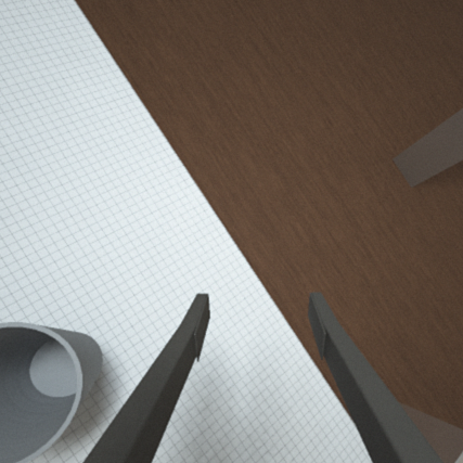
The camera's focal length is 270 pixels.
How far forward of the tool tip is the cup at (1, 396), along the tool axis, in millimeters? 41 millimeters.
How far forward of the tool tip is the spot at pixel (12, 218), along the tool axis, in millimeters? 154 millimeters.
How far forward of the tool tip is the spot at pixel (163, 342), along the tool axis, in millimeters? 116 millimeters.
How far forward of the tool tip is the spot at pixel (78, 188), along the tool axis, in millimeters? 187 millimeters.
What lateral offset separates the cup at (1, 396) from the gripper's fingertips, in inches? Left 8.1 inches.
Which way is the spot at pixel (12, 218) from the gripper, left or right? Left.
